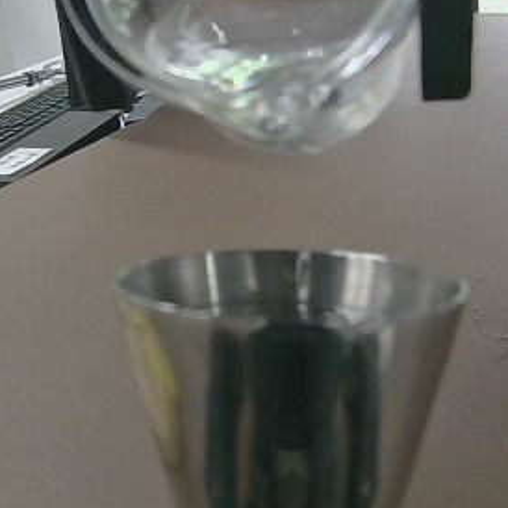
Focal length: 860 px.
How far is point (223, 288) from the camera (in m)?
0.136
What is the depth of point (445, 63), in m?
0.159
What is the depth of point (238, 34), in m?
0.156
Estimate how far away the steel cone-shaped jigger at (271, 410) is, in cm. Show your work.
Actual size ≈ 3.4 cm
Endpoints: (149, 410), (427, 410)
Size in pixels = 427 - 149 = 278 px
Distance = focal length · actual size / size in pixels = 860 · 3.4 / 278 = 10.5 cm
